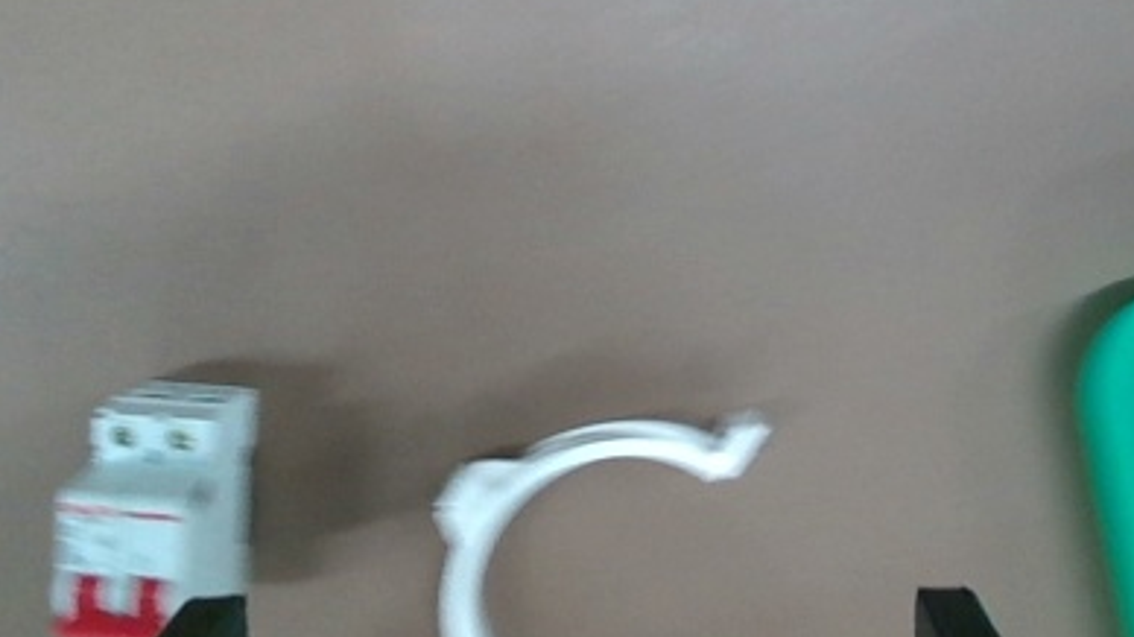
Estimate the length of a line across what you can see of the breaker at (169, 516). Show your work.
Real size ~ 6.2 cm
Edges: (57, 510), (246, 521)
Size in pixels = sqrt((246 - 57)**2 + (521 - 510)**2) = 189 px
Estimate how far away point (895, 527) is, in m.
0.406
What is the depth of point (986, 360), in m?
0.397
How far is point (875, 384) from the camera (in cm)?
39.7
